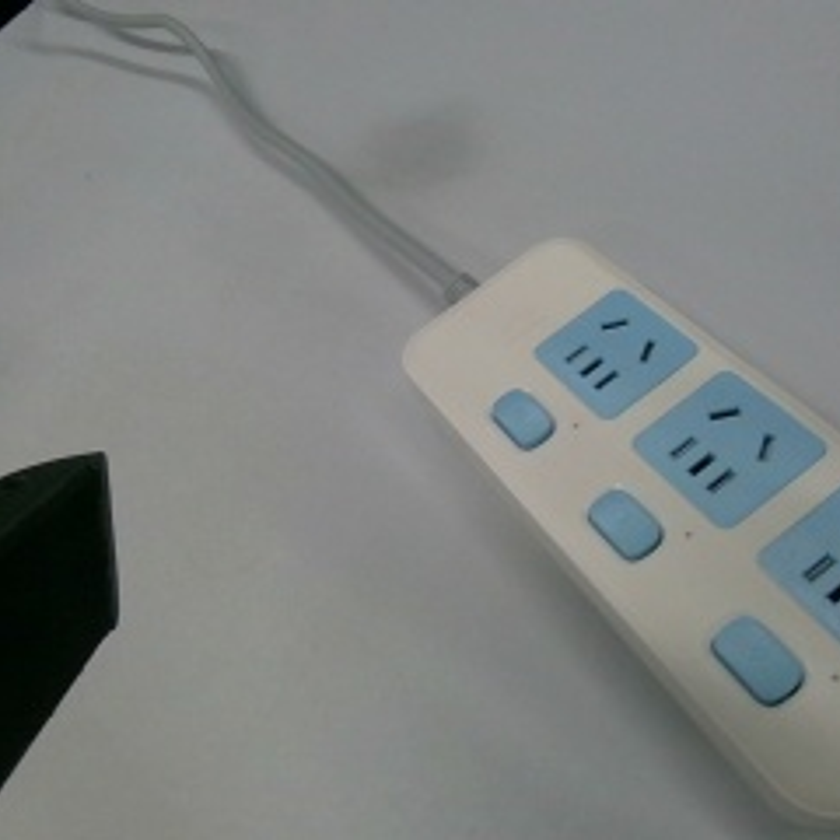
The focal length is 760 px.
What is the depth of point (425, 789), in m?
0.20
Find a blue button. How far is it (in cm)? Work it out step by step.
Position in the image: (750, 652)
Edge pixels: (740, 678), (782, 640)
Apparent size = √((782 - 740)² + (678 - 640)²) = 57 px
Actual size ≈ 1.2 cm
Distance from the camera = focal length · actual size / apparent size = 760 · 1.2 / 57 = 16.0 cm
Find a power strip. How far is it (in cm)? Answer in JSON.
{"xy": [684, 481], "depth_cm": 18.7}
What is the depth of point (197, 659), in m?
0.24
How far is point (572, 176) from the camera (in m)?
0.29
